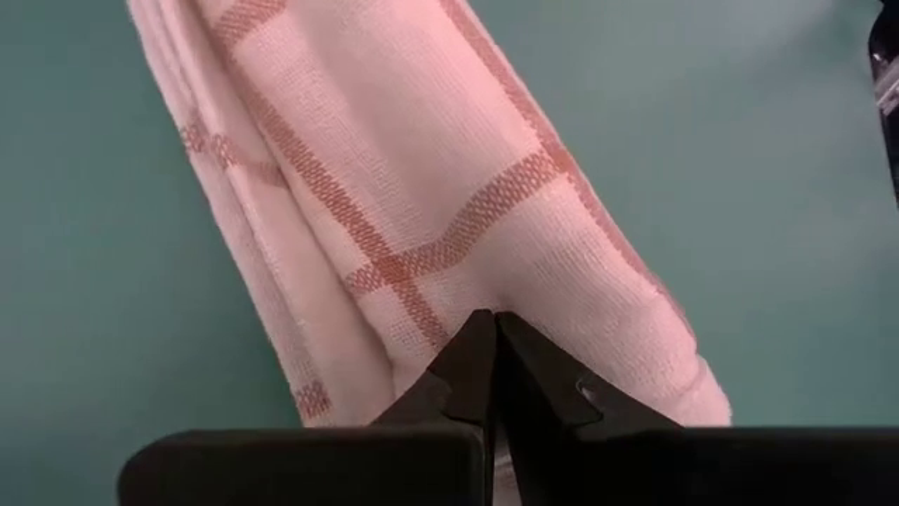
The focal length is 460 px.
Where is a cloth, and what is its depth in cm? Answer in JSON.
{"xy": [410, 212], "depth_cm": 12.2}
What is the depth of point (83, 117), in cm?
13.2
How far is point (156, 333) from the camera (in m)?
0.127
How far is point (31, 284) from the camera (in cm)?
11.5
